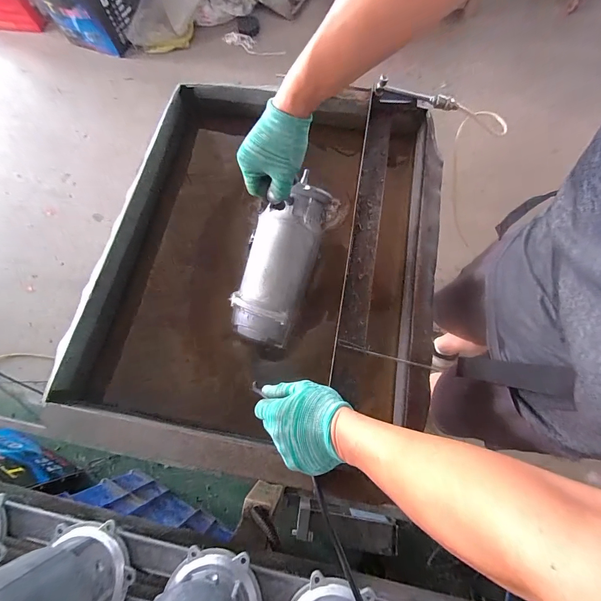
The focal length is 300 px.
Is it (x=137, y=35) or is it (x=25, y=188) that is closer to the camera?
(x=25, y=188)

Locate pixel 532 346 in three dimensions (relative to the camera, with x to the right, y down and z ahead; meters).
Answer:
(0.276, 0.055, 0.364)

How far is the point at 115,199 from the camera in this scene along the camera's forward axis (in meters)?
1.67

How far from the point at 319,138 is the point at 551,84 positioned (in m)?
2.01

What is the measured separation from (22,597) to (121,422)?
211 millimetres

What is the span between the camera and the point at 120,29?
1889 millimetres

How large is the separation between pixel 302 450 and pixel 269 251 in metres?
0.32

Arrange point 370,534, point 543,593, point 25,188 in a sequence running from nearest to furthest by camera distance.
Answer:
1. point 543,593
2. point 370,534
3. point 25,188

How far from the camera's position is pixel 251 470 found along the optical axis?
1.428 ft

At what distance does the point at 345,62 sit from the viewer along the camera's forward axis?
1.119 ft

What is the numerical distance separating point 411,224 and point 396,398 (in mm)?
319

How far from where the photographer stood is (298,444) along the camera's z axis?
0.37m

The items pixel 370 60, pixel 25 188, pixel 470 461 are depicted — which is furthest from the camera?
pixel 25 188

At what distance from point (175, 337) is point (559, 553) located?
0.56m

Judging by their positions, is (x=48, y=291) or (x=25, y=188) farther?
(x=25, y=188)

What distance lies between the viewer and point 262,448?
0.44 metres

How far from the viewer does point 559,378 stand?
331mm

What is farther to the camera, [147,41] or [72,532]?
[147,41]

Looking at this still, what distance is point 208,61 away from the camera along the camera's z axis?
6.461 ft

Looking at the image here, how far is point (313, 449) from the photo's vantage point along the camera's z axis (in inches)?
14.65

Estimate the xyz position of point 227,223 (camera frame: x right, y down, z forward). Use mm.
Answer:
(-166, -175, 693)

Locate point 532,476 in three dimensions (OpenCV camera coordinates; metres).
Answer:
(0.150, 0.114, 0.196)

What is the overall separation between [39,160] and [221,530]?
2211mm
